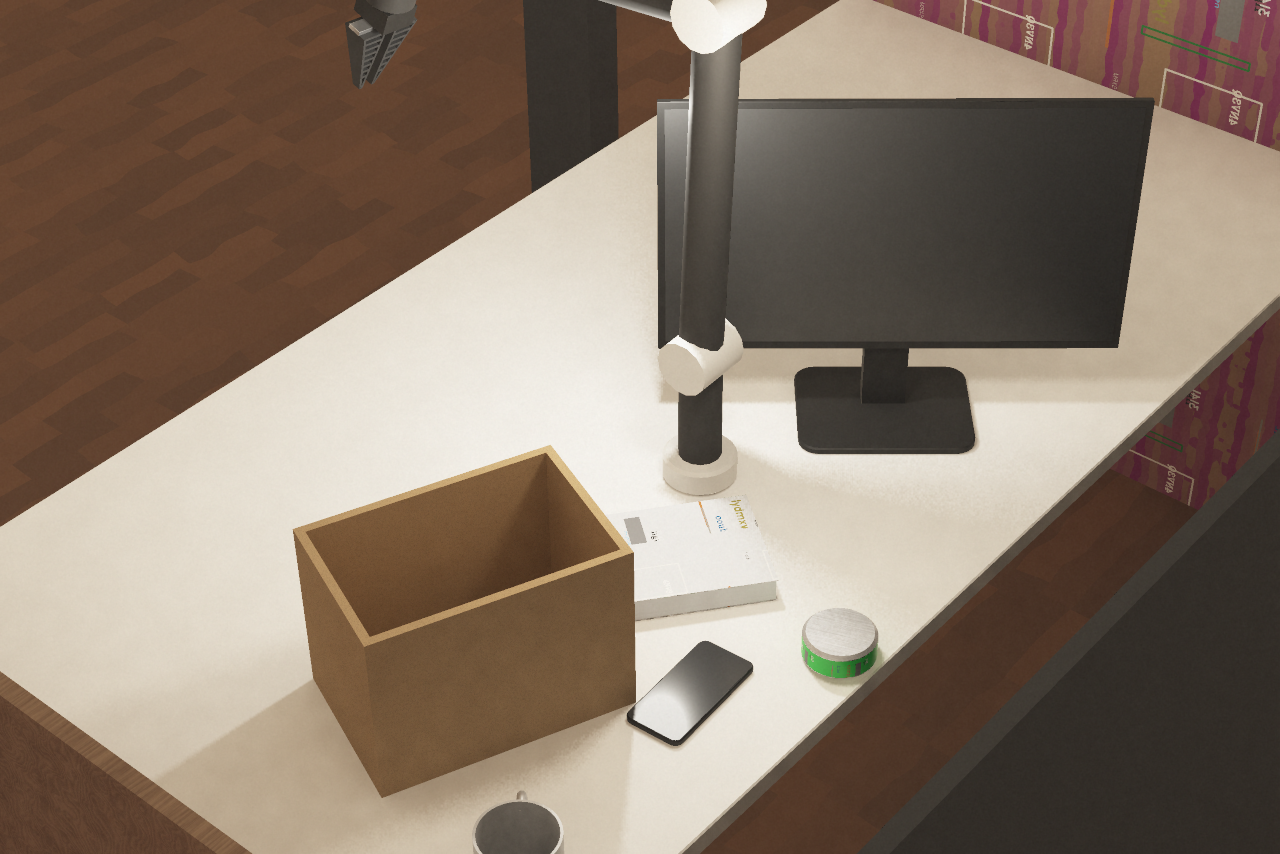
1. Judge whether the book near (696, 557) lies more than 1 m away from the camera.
yep
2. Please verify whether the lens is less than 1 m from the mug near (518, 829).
nope
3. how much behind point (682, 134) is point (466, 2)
Around 2.59 m deeper.
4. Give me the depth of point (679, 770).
Approximately 2.45 m.
